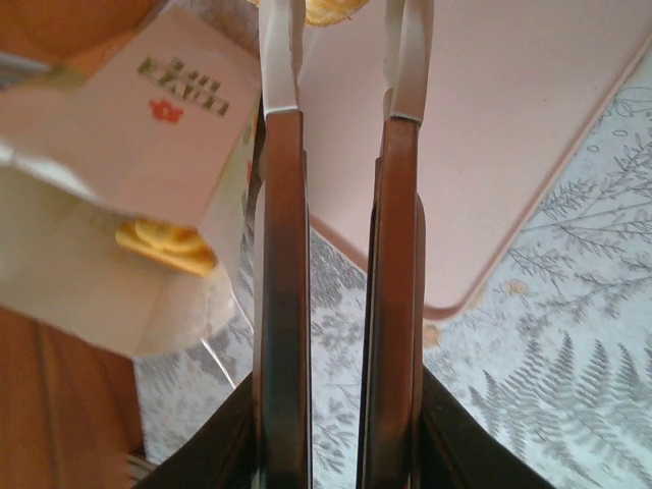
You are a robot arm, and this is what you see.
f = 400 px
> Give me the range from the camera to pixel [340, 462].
Maybe 408 millimeters.
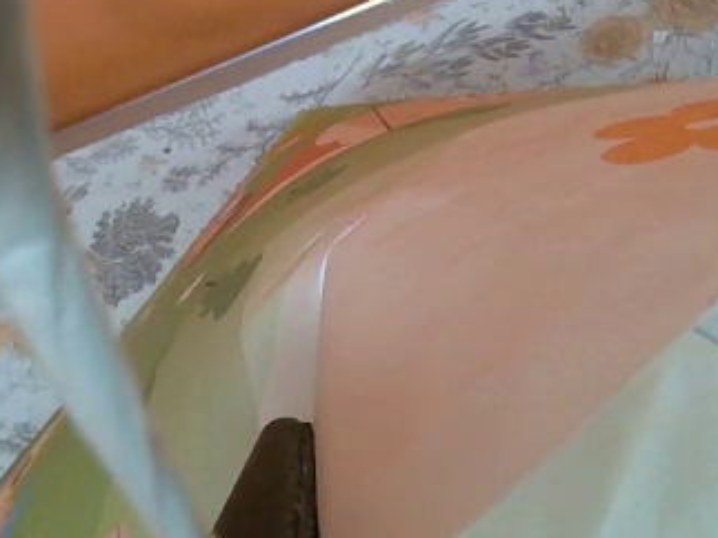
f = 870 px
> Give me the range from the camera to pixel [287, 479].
Maybe 79 millimeters.
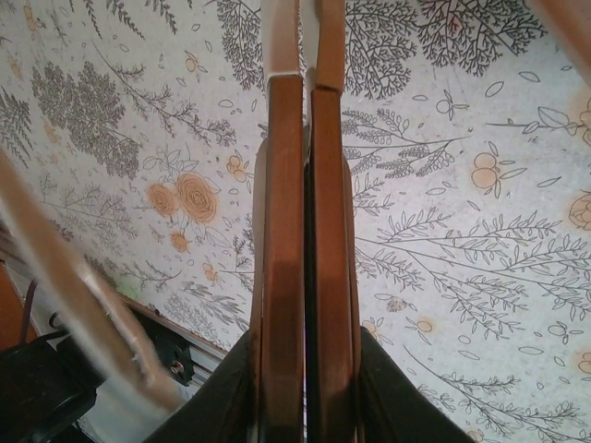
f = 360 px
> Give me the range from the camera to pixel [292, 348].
Maybe 70 millimeters.
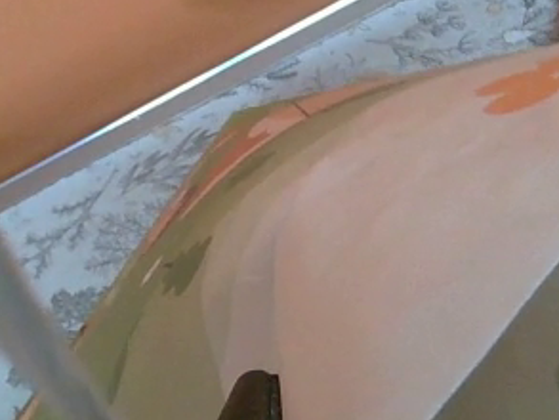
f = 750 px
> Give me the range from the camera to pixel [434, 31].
Maybe 452 millimeters.
